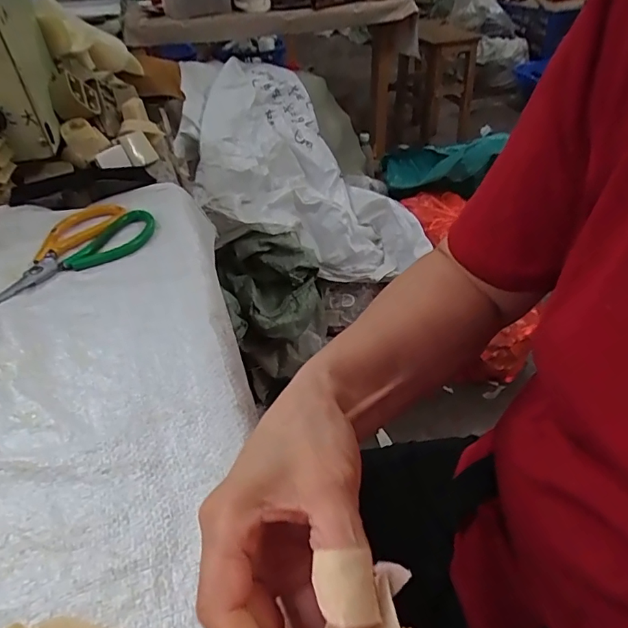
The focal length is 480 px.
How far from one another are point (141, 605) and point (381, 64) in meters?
1.952

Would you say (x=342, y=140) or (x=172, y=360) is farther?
(x=342, y=140)

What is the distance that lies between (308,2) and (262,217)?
0.868m

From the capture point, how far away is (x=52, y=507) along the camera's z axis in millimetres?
280

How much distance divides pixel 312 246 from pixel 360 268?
0.132 meters

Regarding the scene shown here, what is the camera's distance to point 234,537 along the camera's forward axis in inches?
7.04

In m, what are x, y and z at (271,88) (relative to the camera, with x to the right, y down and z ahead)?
(-0.113, -0.606, 1.297)

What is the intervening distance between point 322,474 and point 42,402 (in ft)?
0.777

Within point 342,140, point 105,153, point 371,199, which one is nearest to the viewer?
point 105,153

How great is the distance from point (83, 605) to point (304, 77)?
142.7 centimetres

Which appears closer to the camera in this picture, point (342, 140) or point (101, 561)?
point (101, 561)

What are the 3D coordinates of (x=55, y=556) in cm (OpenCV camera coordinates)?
(-13.8, 13.0, 25.9)

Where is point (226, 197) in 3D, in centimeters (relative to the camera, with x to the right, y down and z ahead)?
(-18.3, -24.3, 101.0)

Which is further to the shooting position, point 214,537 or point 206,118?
point 206,118

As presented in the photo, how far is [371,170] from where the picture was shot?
1.834m

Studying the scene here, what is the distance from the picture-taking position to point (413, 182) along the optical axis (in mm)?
1318

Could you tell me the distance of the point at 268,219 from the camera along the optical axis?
101.0cm

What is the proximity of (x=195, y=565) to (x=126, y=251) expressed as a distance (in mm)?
318

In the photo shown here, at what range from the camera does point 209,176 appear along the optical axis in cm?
101.9

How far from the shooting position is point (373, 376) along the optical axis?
10.58 inches

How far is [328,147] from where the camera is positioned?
1333 mm

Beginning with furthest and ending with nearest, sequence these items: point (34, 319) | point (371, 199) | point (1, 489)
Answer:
1. point (371, 199)
2. point (34, 319)
3. point (1, 489)

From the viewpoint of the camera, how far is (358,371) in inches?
10.34
